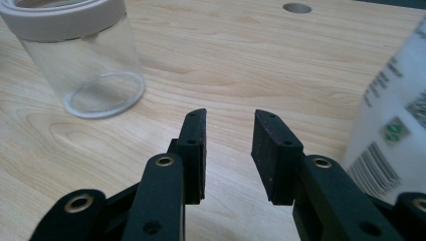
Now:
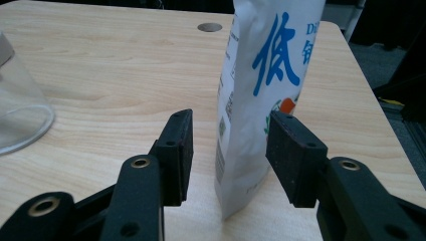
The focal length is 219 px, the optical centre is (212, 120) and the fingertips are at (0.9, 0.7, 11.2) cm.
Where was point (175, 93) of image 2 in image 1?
[271, 78]
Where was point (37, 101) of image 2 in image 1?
[127, 68]
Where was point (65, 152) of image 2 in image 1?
[160, 125]
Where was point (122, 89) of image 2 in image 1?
[210, 66]
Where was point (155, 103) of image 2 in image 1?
[250, 86]
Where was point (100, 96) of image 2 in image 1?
[189, 70]
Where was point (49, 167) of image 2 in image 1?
[145, 139]
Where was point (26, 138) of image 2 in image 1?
[120, 105]
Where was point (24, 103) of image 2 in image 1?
[115, 68]
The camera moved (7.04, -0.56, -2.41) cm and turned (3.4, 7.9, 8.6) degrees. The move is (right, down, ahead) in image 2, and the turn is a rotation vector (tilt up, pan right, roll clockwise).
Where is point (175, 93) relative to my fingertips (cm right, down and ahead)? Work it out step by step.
In image 1: (271, 78)
Lens distortion: small
With the camera's turn undone = (271, 78) rotated by (-3.4, -7.9, -8.6) degrees = (234, 86)
Disparity in x = 234 - 175 = 59 px
Pixels from centre = 234 - 212 = 22 px
Depth = (focal length * move right - pixels from centre * move ahead) / disparity = (219 * 7.04 - 22 * (-2.41)) / 59 = (1541.76 - (-53.02)) / 59 = 1594.78 / 59 = 27.0 cm
Right of the camera = (x - centre x) * depth / focal length = (175 - 212) * 27.0 / 219 = -4.6 cm
Down from the camera = (y - centre y) * depth / focal length = (93 - 120) * 27.0 / 219 = -3.3 cm
Offset = (right, down, depth) - fingertips = (-4.6, -3.3, 27.0) - (0.9, 0.7, 11.2) = (-5.5, -4.0, 15.8) cm
Is that point where the fingertips would close? no
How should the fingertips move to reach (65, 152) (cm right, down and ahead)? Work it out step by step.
In image 1: (160, 125)
Lens distortion: small
With the camera's turn undone = (160, 125) rotated by (-3.4, -7.9, -8.6) degrees = (129, 149)
Disparity in x = 129 - 65 = 64 px
Pixels from centre = 129 - 212 = -83 px
Depth = (focal length * move right - pixels from centre * move ahead) / disparity = (219 * 7.04 - (-83) * (-2.41)) / 64 = (1541.76 - 200.03) / 64 = 1341.73 / 64 = 21.0 cm
Right of the camera = (x - centre x) * depth / focal length = (65 - 212) * 21.0 / 219 = -14.1 cm
Down from the camera = (y - centre y) * depth / focal length = (152 - 120) * 21.0 / 219 = 3.1 cm
Offset = (right, down, depth) - fingertips = (-14.1, 3.1, 21.0) - (0.9, 0.7, 11.2) = (-15.0, 2.4, 9.8) cm
Is that point where the fingertips would close? no
